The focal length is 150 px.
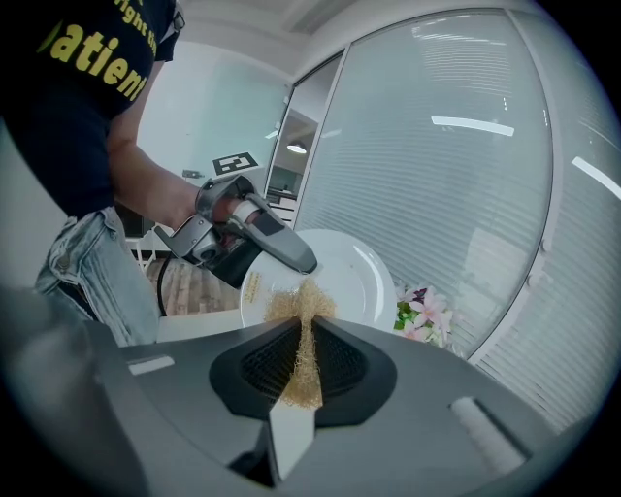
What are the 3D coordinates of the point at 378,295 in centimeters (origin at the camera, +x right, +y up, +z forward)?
(7.2, -5.1, 13.9)

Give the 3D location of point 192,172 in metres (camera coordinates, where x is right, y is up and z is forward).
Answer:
(-1.129, 0.713, 1.090)

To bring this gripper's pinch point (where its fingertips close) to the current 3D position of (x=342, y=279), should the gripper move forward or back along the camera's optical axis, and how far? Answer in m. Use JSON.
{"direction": "forward", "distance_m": 0.040}

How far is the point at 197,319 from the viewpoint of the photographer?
0.252m

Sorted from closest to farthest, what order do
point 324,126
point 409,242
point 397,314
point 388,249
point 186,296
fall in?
point 397,314
point 409,242
point 388,249
point 324,126
point 186,296

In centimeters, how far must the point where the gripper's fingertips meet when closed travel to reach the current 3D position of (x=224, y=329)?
26.3

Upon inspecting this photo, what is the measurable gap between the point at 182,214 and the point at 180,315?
246 mm

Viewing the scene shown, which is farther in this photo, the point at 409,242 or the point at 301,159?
the point at 301,159

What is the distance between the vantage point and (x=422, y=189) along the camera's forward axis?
39.3cm

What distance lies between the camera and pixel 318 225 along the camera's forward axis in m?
0.816

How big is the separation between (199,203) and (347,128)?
812mm

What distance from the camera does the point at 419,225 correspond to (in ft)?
1.344

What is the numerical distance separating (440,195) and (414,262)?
231 mm

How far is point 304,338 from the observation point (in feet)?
0.335

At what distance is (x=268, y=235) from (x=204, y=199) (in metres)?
0.096

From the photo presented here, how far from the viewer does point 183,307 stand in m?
0.917

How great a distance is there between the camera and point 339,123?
677 millimetres

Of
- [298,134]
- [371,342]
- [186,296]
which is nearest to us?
[371,342]

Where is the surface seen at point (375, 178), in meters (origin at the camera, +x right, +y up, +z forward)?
(0.269, 0.278, 0.533)

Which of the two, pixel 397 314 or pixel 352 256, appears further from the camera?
pixel 397 314

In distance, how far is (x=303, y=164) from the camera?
2.728 metres

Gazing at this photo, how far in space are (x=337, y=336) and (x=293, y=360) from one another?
5.0 cm

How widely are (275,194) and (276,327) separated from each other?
2.106m

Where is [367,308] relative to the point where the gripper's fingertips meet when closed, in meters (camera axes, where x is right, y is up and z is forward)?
(0.066, -0.011, 0.032)

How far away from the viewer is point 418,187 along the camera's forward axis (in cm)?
40.4

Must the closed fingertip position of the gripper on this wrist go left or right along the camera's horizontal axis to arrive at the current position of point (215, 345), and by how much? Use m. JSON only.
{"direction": "left", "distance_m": 0.038}
